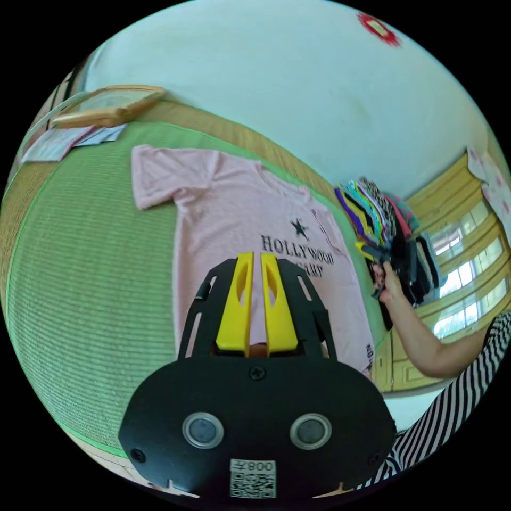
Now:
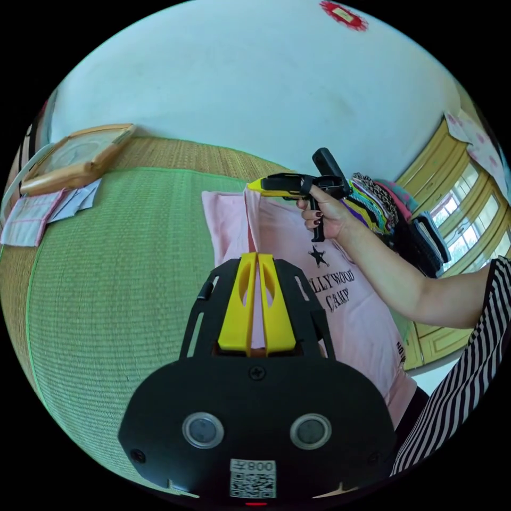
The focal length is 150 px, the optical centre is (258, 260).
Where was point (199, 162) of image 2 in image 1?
[212, 129]
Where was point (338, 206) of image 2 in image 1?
moved
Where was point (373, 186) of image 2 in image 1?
[377, 193]
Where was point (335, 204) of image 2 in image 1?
moved
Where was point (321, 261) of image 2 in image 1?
[301, 233]
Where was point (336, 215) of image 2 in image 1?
moved
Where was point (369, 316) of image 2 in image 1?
[341, 303]
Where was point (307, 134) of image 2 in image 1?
[321, 130]
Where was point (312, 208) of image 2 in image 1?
moved
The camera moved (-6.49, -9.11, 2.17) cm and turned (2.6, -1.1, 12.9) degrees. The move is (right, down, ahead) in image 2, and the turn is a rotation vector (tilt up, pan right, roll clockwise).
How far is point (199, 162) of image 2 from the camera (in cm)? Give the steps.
In image 1: (212, 129)
Lens distortion: too large to triangulate
Depth by eye ≈ 43.2 cm
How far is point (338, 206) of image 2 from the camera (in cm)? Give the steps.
In image 1: it moved, so can't triangulate
Depth by eye ≈ 23.7 cm
